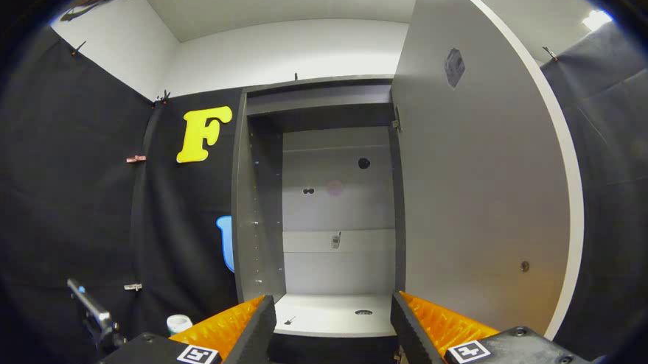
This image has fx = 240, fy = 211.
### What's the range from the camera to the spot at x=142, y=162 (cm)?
~83.9cm.

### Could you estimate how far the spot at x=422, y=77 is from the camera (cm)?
~26.1cm.

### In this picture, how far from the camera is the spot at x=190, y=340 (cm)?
~7.4cm.

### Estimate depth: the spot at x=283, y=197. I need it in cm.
~74.3cm.

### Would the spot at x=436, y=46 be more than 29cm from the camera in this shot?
No.

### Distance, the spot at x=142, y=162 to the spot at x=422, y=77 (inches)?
~43.9in.

